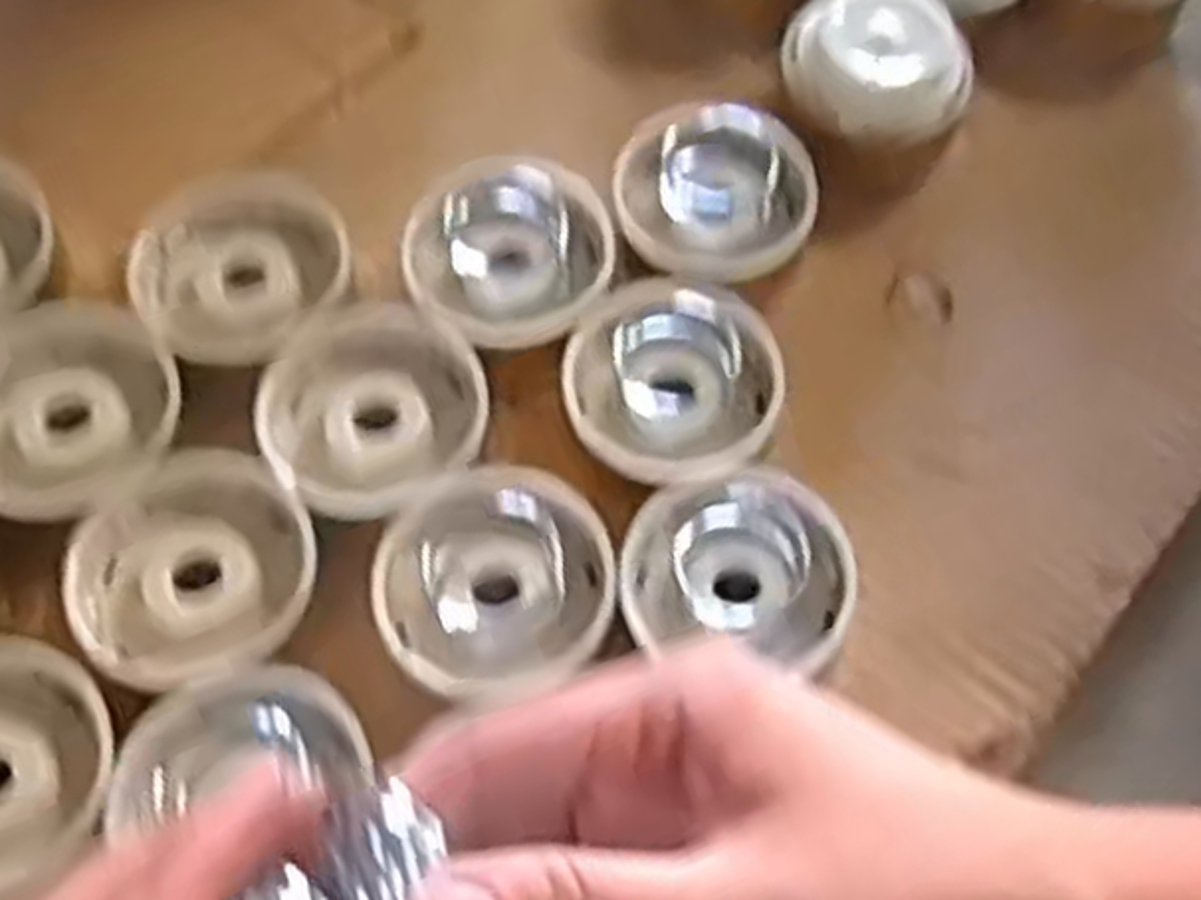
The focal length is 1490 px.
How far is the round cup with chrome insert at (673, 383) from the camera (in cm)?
47.1
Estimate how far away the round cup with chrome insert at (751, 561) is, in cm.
44.0
